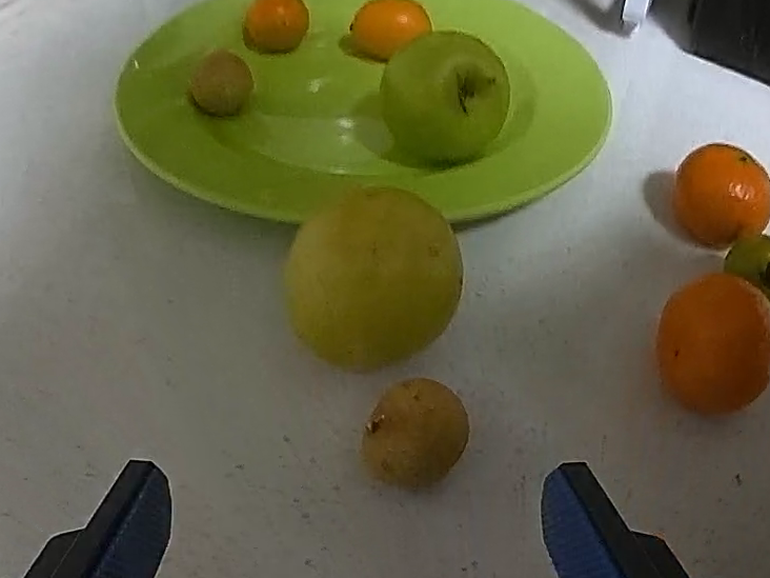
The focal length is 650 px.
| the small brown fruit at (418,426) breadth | 0.025 meters. |
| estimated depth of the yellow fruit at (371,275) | 0.165 meters. |
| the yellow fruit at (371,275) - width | 0.051 meters. |
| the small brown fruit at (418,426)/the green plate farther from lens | The green plate. |
